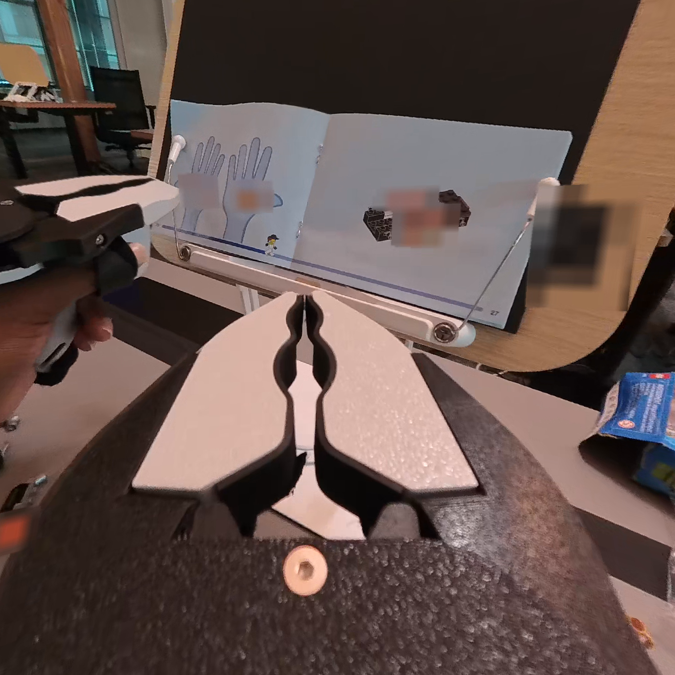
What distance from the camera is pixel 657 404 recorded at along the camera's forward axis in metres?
0.375

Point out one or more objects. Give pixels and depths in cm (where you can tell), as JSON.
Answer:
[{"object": "counter", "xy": [137, 390]}, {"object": "white stand", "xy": [388, 313], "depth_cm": 20.9}, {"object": "crumpled blue cardboard lego box", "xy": [674, 437], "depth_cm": 33.9}, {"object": "glossy pale-blue instruction booklet", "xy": [387, 178]}]

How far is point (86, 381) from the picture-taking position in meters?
0.366

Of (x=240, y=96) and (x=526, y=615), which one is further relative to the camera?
(x=240, y=96)

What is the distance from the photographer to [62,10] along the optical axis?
9.864 ft

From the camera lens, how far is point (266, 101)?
0.234m

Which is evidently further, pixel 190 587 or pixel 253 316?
pixel 253 316

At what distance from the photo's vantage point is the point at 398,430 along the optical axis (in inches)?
3.03

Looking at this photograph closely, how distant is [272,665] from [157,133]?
1.125 feet

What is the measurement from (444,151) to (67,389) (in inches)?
16.12

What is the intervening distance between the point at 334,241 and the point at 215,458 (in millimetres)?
184

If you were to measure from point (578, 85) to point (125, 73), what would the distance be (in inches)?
181.10

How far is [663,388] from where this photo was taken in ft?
1.307

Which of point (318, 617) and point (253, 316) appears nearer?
point (318, 617)

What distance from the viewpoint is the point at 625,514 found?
328mm

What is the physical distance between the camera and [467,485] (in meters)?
0.068

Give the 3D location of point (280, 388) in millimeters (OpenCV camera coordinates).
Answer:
(-14, 12, 85)

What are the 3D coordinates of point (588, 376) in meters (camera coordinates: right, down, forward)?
(1.011, 0.152, 1.596)
